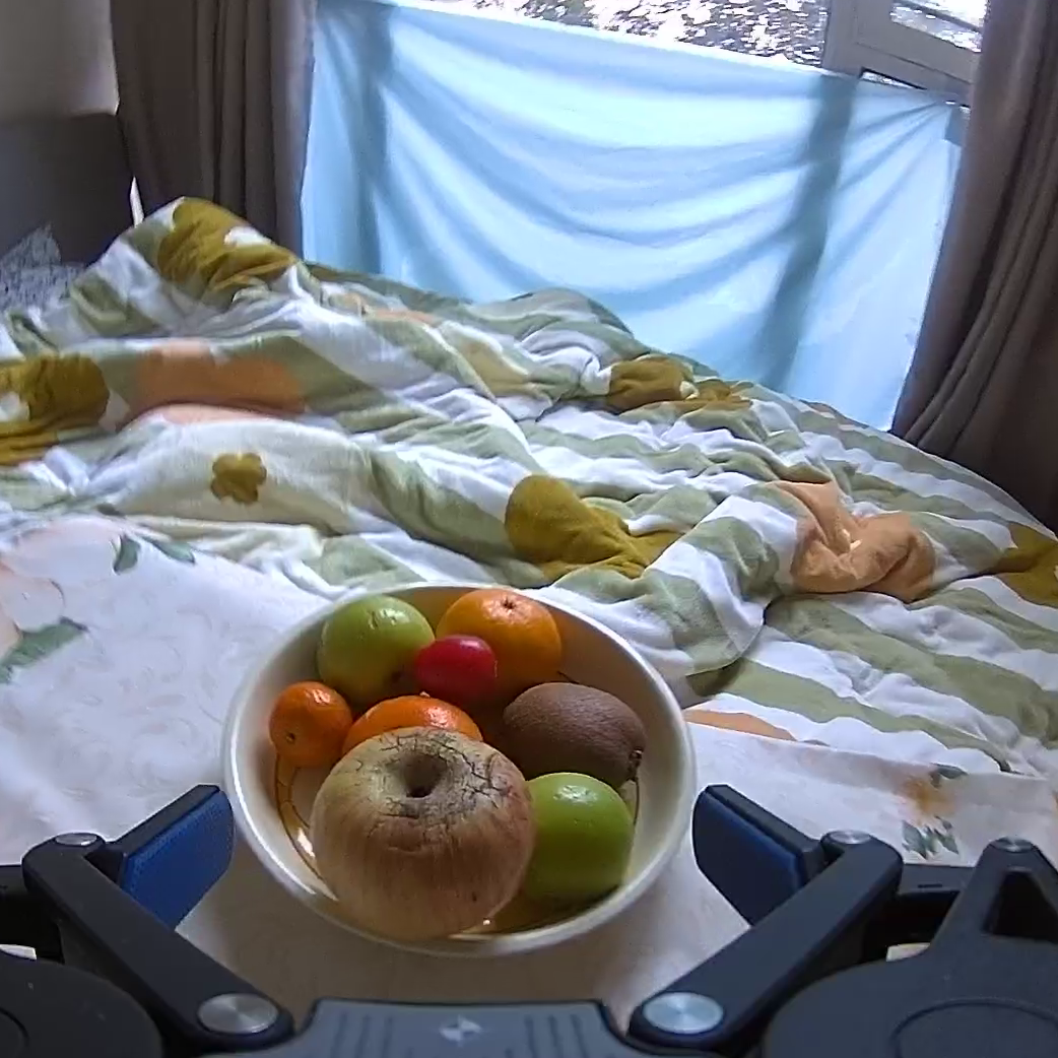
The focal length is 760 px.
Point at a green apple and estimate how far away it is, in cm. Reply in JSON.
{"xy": [575, 835], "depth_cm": 25.5}
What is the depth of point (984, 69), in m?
0.71
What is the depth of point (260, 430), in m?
0.81
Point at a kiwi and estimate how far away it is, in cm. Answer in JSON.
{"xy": [575, 733], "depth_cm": 29.8}
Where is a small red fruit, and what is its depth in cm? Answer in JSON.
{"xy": [455, 669], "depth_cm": 30.6}
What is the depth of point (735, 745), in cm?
37.0
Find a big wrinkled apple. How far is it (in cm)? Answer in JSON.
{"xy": [422, 835], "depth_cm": 20.8}
